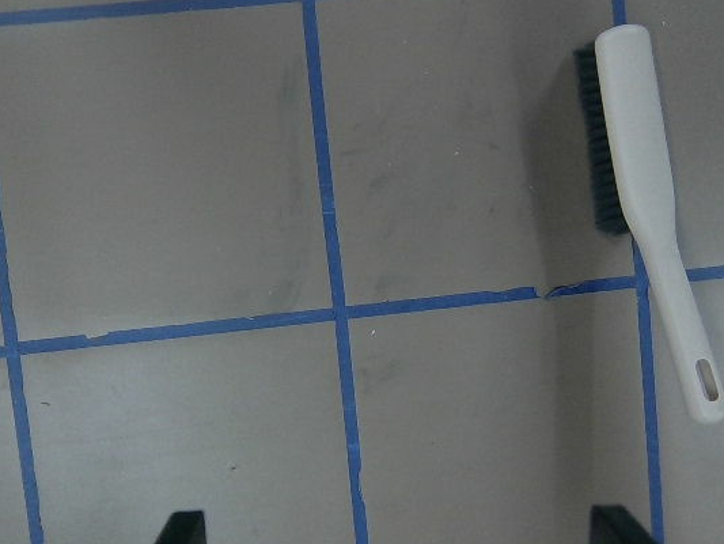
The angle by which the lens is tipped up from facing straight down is 5°.
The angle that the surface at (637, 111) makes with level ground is 3°.
